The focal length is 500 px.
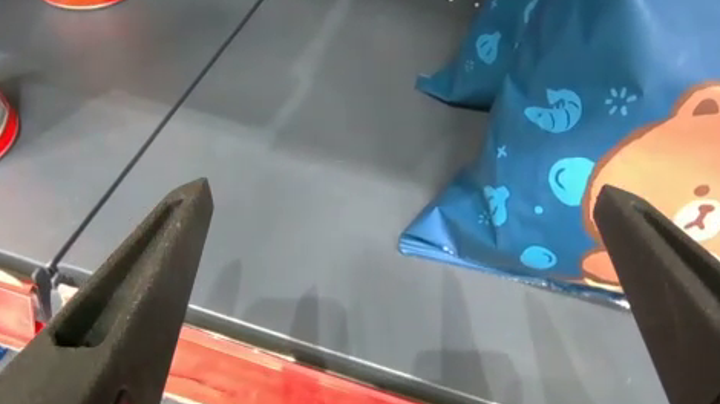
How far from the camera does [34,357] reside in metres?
0.074

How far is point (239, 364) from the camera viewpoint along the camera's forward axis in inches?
9.21

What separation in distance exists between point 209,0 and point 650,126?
329mm

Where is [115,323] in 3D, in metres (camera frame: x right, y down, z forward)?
(-0.039, 0.020, 0.081)

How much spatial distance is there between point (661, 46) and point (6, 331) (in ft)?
1.045

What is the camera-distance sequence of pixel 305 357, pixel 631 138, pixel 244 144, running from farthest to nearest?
pixel 244 144, pixel 305 357, pixel 631 138

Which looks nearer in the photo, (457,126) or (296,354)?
(296,354)

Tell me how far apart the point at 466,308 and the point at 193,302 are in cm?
13.3

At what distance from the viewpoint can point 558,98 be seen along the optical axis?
19.8 centimetres

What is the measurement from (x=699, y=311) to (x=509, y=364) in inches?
6.56

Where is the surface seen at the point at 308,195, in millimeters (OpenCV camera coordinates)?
(-28, -4, 284)

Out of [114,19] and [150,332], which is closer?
[150,332]

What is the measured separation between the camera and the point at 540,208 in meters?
0.219

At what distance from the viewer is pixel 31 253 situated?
0.809ft

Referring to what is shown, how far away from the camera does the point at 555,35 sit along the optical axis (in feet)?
0.639

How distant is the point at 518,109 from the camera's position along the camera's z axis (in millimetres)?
215

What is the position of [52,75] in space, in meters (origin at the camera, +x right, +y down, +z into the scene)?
(-0.196, -0.081, 0.327)

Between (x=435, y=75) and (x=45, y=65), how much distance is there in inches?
10.14

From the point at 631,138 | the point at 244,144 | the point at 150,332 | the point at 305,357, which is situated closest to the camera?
the point at 150,332

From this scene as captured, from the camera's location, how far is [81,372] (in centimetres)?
7.1

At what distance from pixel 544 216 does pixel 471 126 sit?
0.122 m

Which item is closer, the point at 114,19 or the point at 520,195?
the point at 520,195

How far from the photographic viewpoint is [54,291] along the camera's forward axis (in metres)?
0.247
